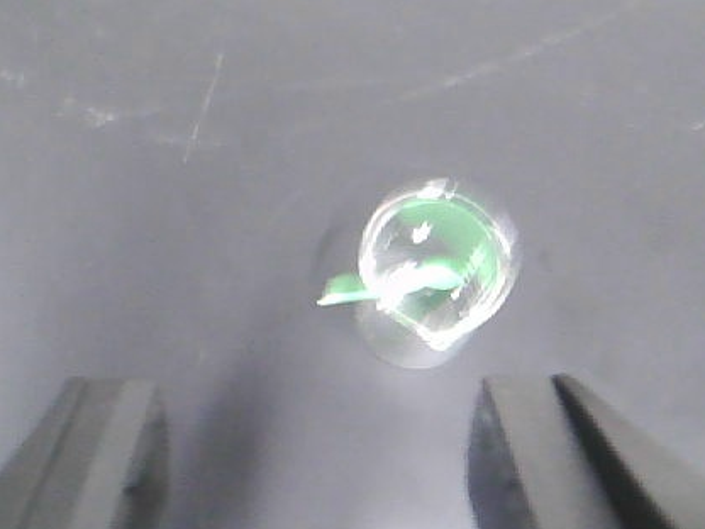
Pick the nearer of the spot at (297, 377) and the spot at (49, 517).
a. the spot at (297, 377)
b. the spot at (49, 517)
b.
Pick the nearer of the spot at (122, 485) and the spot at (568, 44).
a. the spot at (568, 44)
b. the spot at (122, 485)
b.
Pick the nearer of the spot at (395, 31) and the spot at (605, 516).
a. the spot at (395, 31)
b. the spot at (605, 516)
b.
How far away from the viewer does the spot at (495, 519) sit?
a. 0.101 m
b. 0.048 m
a.
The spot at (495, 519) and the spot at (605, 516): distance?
0.017 m
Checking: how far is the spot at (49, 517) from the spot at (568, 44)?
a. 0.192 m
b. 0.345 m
b.
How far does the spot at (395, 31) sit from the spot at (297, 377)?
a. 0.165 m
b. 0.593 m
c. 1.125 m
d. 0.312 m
a.
